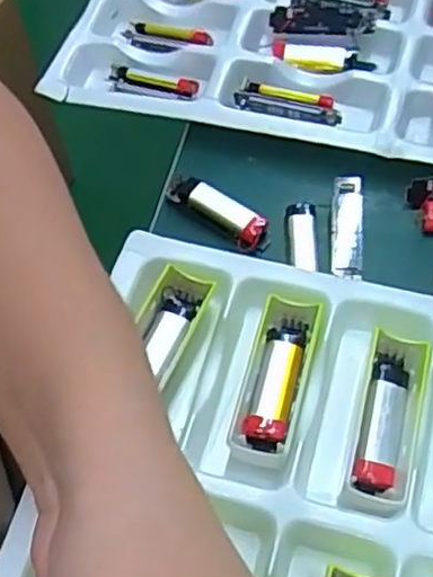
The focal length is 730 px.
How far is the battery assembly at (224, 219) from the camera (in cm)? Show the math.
Edges: (173, 181), (266, 242)
Physical size ~ 6.5 cm
Size in pixels = sqrt((266 - 173)**2 + (242 - 181)**2) = 111 px
Distance from the camera = focal length * physical size / size in pixels = 730 * 6.5 / 111 = 42.7 cm
